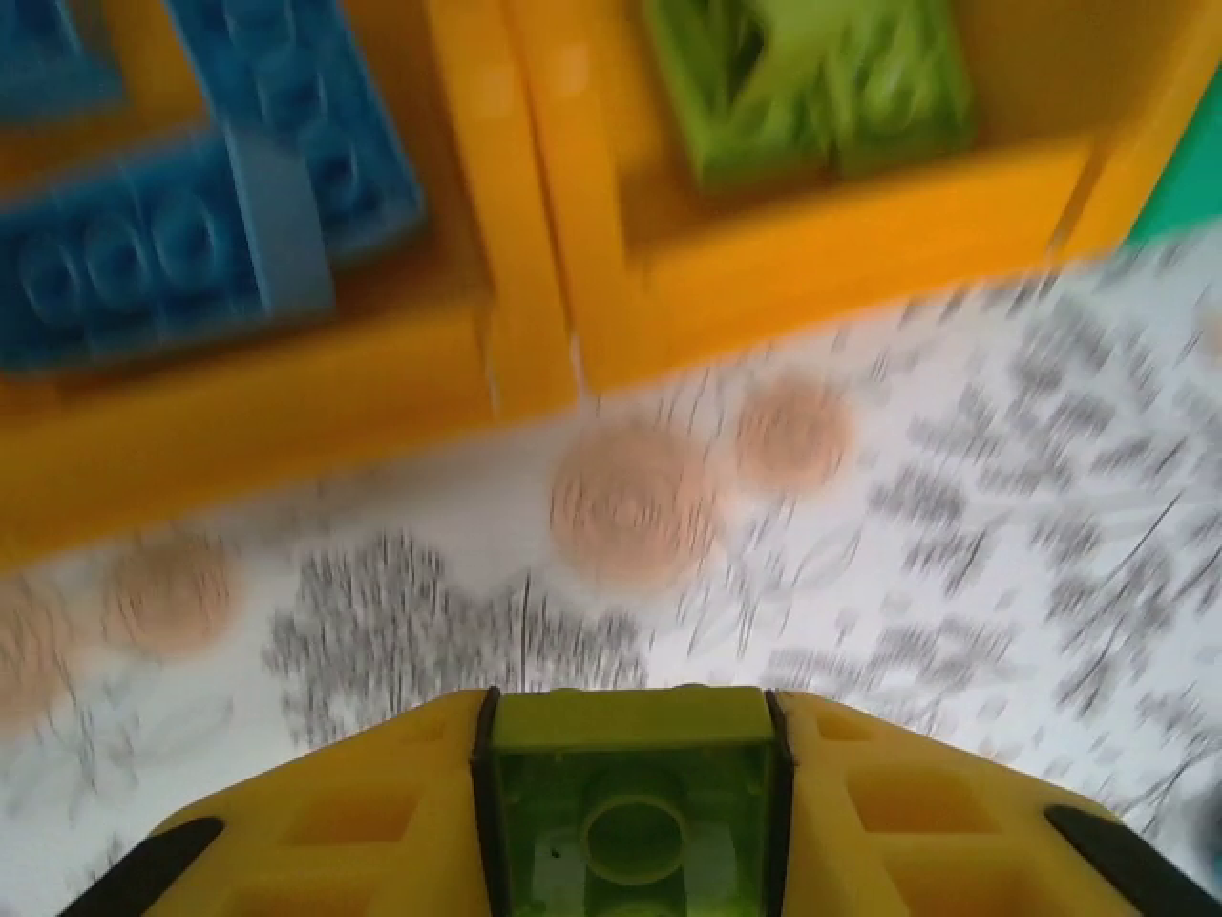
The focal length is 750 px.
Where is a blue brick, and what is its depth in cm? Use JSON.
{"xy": [188, 243], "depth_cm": 13.0}
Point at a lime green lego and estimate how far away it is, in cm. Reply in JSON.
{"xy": [732, 52], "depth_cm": 16.8}
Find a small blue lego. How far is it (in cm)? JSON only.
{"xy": [58, 62], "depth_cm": 14.3}
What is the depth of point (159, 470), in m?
0.131
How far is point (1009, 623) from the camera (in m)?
0.186
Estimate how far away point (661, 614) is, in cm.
17.6
